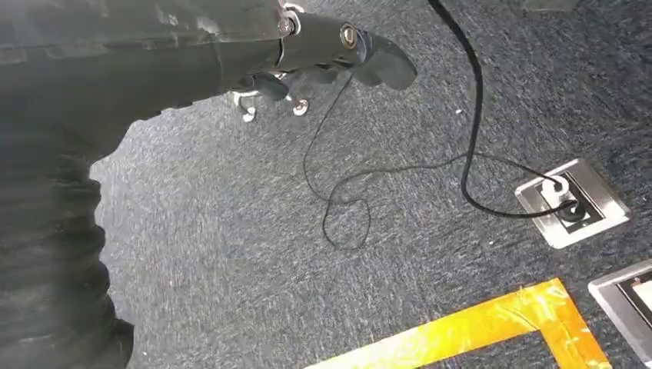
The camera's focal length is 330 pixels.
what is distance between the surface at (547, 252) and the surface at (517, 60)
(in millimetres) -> 371 millimetres
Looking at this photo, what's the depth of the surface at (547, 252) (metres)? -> 0.509 metres
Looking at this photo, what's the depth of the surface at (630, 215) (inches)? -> 18.5 inches
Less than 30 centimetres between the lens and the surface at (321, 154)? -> no
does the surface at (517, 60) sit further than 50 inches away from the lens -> no
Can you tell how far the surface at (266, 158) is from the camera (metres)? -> 0.918 metres
